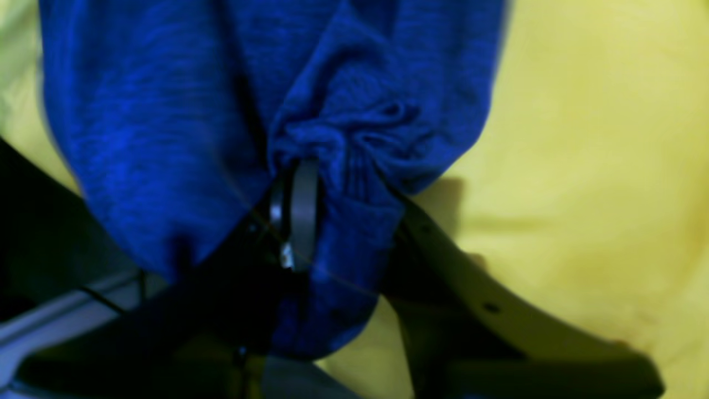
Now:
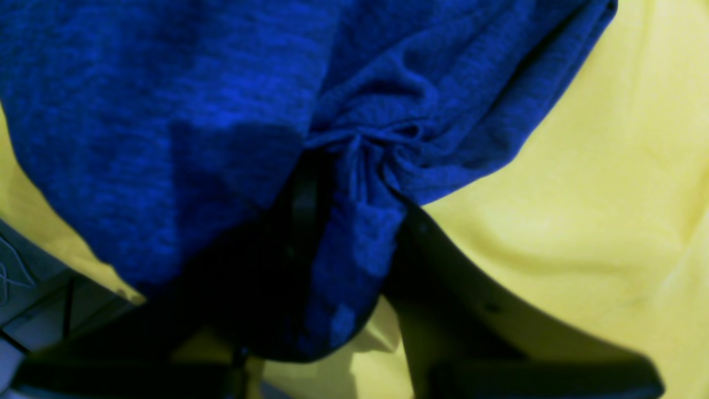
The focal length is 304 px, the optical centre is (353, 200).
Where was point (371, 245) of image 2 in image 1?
moved
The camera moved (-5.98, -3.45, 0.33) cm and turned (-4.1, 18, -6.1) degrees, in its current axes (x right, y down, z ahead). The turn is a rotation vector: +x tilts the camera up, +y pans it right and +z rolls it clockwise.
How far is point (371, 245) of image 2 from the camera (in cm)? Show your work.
Match in image 1: it moved, so can't triangulate
Estimated depth ≈ 8.6 cm
